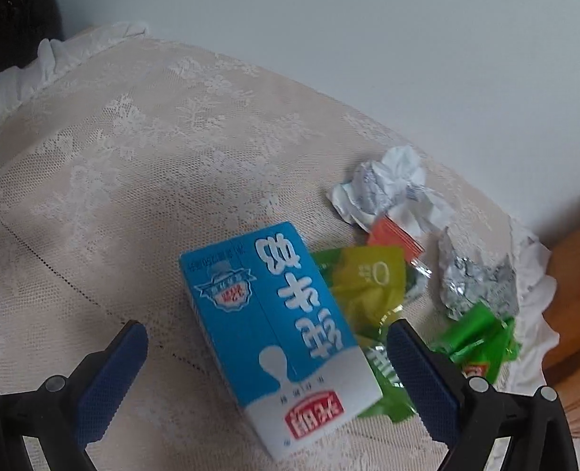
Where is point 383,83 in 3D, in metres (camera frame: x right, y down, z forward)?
(0.100, -0.157, 0.264)

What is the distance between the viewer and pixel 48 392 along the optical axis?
0.051 metres

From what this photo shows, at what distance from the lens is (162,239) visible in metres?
0.173

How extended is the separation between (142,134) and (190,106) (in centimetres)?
5.4

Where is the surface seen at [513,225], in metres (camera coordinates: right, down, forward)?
(0.291, -0.014, 0.297)

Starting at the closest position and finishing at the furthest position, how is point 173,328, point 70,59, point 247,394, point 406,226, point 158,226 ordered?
point 247,394, point 173,328, point 158,226, point 406,226, point 70,59

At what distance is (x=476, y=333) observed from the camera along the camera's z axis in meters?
0.166

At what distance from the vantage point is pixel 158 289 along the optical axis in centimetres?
15.8

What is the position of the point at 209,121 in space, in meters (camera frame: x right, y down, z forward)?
(-0.068, -0.099, 0.231)

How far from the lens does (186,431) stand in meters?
0.122

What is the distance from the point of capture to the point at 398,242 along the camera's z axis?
18.8cm

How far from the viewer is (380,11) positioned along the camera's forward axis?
20.4cm

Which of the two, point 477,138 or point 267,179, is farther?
point 477,138

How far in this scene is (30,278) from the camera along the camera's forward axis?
0.427 ft

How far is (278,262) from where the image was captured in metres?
0.142

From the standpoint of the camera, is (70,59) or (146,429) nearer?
(146,429)

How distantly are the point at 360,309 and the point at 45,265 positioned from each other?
19.7cm

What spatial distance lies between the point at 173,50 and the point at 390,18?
0.799 ft

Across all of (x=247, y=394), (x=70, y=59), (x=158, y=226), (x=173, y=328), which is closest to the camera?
(x=247, y=394)

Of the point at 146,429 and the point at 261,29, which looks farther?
the point at 261,29

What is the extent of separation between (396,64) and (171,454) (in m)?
0.357

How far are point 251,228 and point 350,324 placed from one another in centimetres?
8.9

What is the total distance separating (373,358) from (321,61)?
279 millimetres
